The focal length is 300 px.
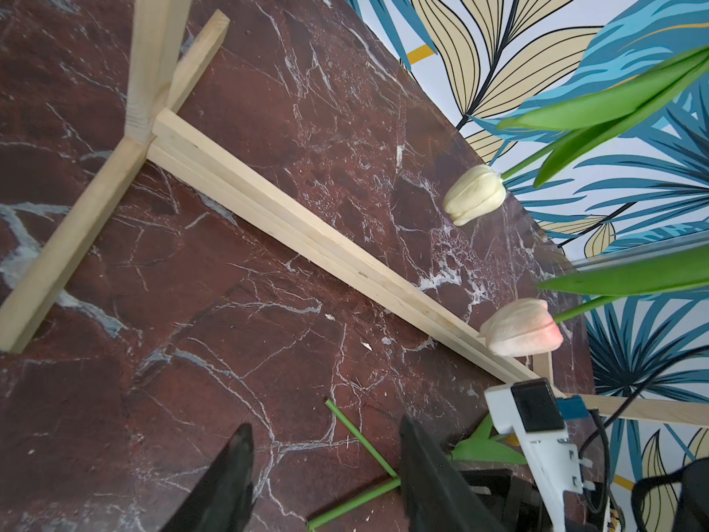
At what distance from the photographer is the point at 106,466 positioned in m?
0.152

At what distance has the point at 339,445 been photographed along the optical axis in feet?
0.822

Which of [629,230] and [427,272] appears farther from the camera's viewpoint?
[629,230]

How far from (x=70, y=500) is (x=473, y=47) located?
628 millimetres

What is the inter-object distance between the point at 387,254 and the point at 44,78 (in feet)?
1.010

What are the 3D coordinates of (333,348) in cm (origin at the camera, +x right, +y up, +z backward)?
(-2.1, -7.0, -26.8)

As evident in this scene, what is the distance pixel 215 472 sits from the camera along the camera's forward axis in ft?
0.227

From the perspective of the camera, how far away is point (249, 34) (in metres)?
0.287

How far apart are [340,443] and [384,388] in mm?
68

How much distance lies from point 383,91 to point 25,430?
46.2cm

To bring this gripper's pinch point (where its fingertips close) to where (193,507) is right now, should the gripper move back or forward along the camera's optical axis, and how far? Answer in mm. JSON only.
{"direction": "back", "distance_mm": 35}

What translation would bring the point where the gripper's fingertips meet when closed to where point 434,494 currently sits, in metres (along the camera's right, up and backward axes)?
(0.026, 0.002, 0.026)

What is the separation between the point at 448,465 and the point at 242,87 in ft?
1.004

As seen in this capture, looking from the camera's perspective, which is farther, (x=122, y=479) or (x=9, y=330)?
(x=122, y=479)

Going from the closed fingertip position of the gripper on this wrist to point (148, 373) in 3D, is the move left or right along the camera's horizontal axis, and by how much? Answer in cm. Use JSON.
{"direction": "left", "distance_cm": 12.0}

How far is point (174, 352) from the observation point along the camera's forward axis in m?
0.186

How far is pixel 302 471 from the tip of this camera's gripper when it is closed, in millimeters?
165

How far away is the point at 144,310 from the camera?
0.180 m

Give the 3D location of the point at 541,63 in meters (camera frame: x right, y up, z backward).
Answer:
(0.281, 0.288, -0.478)

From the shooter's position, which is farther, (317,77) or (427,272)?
(427,272)

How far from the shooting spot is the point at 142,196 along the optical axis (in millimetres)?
193

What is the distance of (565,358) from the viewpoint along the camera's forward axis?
2.021ft

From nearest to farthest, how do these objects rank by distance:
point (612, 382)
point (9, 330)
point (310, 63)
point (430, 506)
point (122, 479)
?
point (430, 506) < point (9, 330) < point (122, 479) < point (310, 63) < point (612, 382)

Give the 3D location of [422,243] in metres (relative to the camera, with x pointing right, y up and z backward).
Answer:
(0.086, 0.027, -0.396)

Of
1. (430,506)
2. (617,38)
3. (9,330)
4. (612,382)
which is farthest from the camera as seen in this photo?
(612,382)

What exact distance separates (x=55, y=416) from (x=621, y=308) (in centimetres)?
99.9

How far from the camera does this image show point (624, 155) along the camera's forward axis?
0.582m
